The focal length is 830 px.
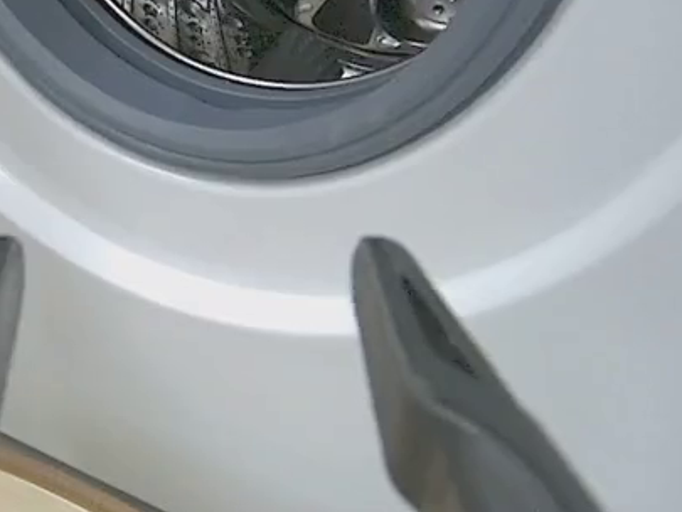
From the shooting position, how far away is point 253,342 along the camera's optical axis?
0.45 m

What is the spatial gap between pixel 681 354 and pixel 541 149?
3.82 inches

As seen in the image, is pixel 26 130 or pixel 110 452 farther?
pixel 110 452

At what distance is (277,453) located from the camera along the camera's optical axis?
1.611 ft

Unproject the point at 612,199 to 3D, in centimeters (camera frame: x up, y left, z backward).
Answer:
(2.3, -10.3, -34.8)

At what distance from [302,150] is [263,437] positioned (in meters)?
0.18

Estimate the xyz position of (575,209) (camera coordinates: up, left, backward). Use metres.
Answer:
(0.019, -0.092, -0.356)

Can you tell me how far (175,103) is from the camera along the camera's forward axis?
431mm

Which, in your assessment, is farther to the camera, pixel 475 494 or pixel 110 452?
pixel 110 452

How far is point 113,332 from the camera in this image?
487 mm

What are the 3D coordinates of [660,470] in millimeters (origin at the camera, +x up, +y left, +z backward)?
(-92, -135, -394)

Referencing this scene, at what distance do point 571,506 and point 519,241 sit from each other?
0.30m

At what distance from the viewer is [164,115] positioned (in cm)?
41.7

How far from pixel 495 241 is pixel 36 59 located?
0.824 feet

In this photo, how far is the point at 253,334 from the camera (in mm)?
442

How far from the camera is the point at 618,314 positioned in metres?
0.36

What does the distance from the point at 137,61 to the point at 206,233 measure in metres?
0.12

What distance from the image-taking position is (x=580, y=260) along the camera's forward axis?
1.160 ft

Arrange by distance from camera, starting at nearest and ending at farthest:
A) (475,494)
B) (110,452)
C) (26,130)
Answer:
(475,494) → (26,130) → (110,452)

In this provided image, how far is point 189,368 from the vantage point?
0.48 metres

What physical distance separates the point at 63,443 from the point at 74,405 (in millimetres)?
53

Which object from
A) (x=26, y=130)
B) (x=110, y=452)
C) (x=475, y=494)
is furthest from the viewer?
(x=110, y=452)
